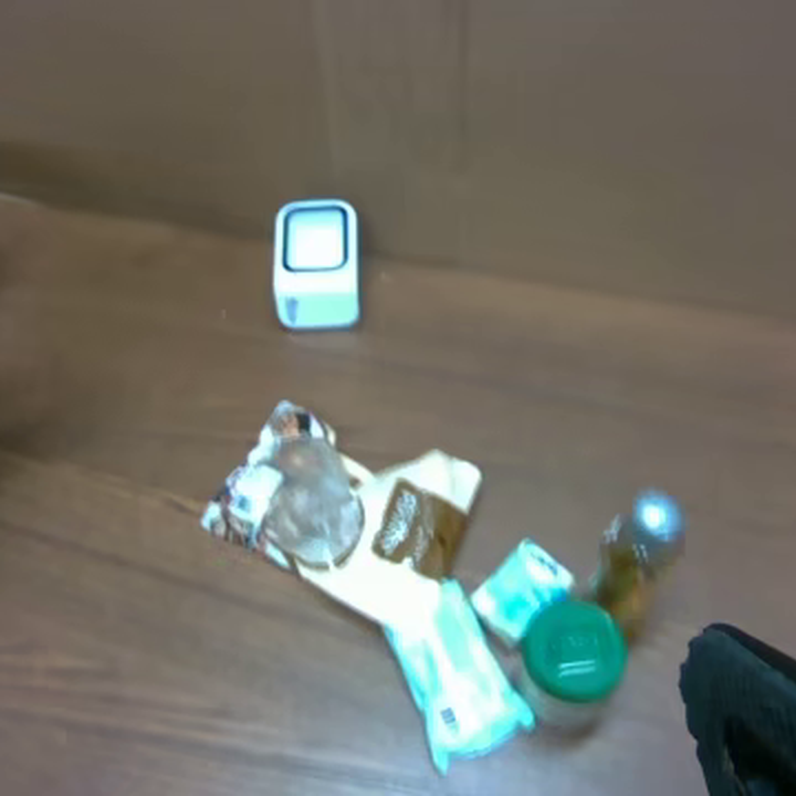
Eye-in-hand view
[INFO] the bottle at (642, 545) lateral side vs the fingertips: right
[INFO] the green-lidded jar at (573, 642) left/right from fingers (meters): 0.152 to the right
[INFO] the bottle at (642, 545) forward distance from tips along the gripper's pointing direction (meters): 0.307
[INFO] forward distance from fingertips along the gripper's pointing direction to the green-lidded jar at (573, 642) (meters): 0.295
